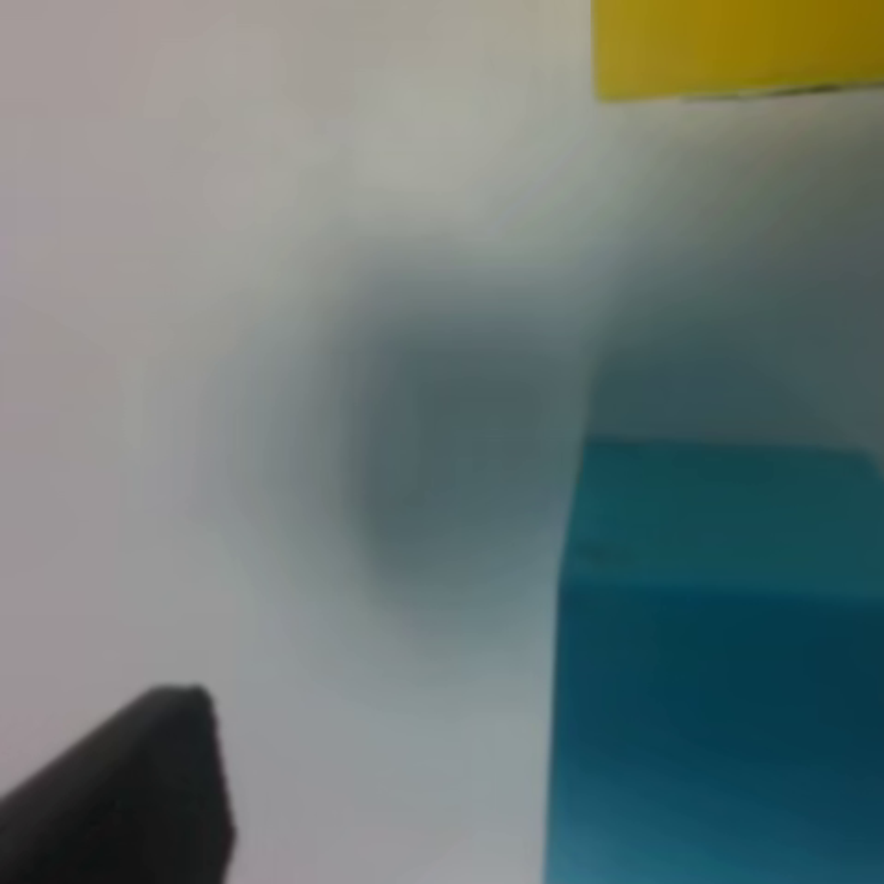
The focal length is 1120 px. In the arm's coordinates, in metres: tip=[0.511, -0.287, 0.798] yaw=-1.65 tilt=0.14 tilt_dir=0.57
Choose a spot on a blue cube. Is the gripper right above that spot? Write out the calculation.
Blue cube: at (739, 646)
Where the gripper would land: (617, 724)
Error right in the picture ≈ 0.012 m
Error up in the picture ≈ 0.011 m
Picture right, in the arm's axes = (cos(yaw), sin(yaw)) = (cos(-1.65), sin(-1.65)) = (-0.079, -0.997)
Picture up, in the arm's axes = (-sin(yaw), cos(yaw)) = (0.997, -0.079)
Move = error right × picture right + error up × picture up = 0.012 × (-0.079, -0.997) + 0.011 × (0.997, -0.079) = (0.010, -0.013) m
Target = tip + move = (0.511, -0.287) + (0.010, -0.013) = (0.521, -0.300) m
Distance to move = √(0.010² + (-0.013)²) = 0.016 m
Lined up (within 0.02 m)? 0.016 < 0.02, so yes
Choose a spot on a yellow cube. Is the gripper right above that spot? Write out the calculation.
Yellow cube: at (827, 39)
Where the gripper would land: (617, 724)
Error right in the picture ≈ 0.018 m
Error up in the picture ≈ 0.070 m
Picture right, in the arm's axes = (cos(yaw), sin(yaw)) = (cos(-1.65), sin(-1.65)) = (-0.079, -0.997)
Picture up, in the arm's axes = (-sin(yaw), cos(yaw)) = (0.997, -0.079)
Move = error right × picture right + error up × picture up = 0.018 × (-0.079, -0.997) + 0.070 × (0.997, -0.079) = (0.068, -0.023) m
Target = tip + move = (0.511, -0.287) + (0.068, -0.023) = (0.579, -0.310) m
Distance to move = √(0.068² + (-0.023)²) = 0.072 m
Lined up (within 0.02 m)? 0.072 ≥ 0.02, so no
